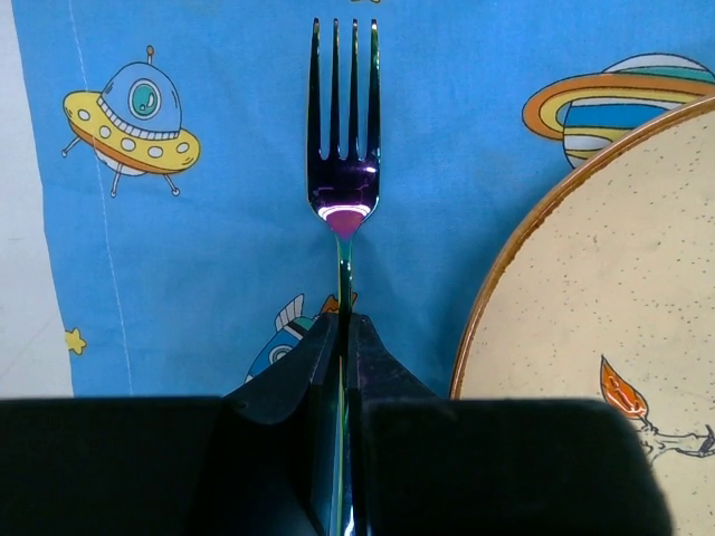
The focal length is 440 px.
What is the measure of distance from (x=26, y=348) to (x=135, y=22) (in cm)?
14.7

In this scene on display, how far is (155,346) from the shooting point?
0.579 feet

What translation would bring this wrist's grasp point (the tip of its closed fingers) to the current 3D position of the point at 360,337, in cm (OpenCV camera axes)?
(0.6, 0.1, -3.3)

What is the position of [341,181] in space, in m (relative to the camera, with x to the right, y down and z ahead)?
(-0.006, -0.029, 0.138)

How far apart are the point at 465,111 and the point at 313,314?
84 millimetres

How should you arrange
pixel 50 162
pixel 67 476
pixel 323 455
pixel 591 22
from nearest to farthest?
pixel 67 476 < pixel 323 455 < pixel 591 22 < pixel 50 162

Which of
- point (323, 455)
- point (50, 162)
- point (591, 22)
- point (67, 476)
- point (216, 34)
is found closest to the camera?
point (67, 476)

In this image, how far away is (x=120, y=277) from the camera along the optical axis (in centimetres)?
17.4

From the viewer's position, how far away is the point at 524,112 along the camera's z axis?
12.9 centimetres

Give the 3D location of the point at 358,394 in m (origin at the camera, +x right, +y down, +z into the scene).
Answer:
(0.000, 0.022, 0.080)

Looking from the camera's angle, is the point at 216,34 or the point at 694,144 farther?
the point at 216,34

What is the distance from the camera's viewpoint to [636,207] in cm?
11.4

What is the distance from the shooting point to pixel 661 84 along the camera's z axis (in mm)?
120

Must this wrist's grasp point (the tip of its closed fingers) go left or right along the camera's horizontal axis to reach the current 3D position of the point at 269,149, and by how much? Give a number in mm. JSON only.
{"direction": "left", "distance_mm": 25}

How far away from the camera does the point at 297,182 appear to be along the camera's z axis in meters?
0.150

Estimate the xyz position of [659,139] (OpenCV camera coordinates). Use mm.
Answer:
(71, -32, 103)

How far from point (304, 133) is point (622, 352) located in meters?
0.120

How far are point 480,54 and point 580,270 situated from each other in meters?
0.070

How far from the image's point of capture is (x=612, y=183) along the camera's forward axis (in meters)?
0.110

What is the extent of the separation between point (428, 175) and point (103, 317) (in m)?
0.144

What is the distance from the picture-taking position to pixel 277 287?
0.159 metres

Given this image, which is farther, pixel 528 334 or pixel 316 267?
pixel 316 267

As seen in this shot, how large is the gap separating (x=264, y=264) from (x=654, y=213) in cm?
12.1

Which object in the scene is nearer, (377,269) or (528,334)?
(528,334)

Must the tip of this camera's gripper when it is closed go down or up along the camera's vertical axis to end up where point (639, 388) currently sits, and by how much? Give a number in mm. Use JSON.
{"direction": "down", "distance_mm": 18}

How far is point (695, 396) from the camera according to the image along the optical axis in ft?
0.414

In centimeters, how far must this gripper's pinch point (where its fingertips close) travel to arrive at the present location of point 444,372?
3.9
